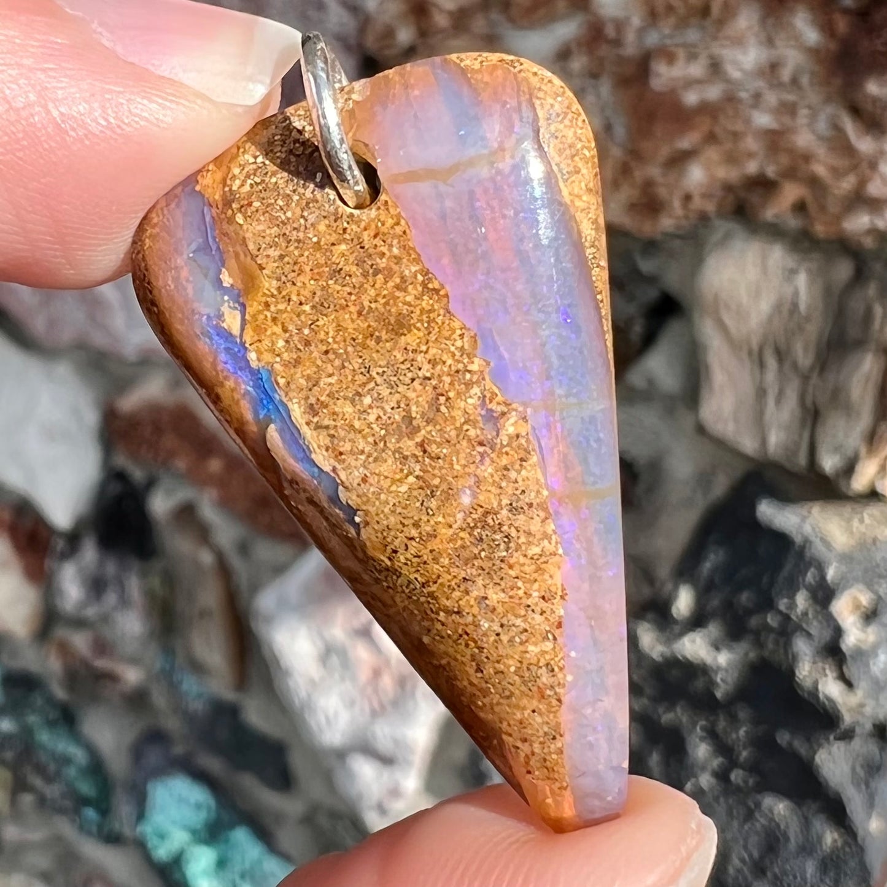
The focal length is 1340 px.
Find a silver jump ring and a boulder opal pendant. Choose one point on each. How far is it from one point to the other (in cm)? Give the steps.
Silver jump ring: pixel (330, 120), depth ≈ 6.2 cm
Boulder opal pendant: pixel (431, 390), depth ≈ 6.3 cm
Offset in the image plane ≈ 1.3 cm
Depth offset = 6.3 - 6.2 = 0.1 cm
Straight-line distance = √(offset in the image plane² + depth offset²) = √(1.3² + 0.1²) = 1.3 cm
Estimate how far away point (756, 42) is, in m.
0.069
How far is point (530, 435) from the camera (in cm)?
6.3
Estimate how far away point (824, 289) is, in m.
0.073
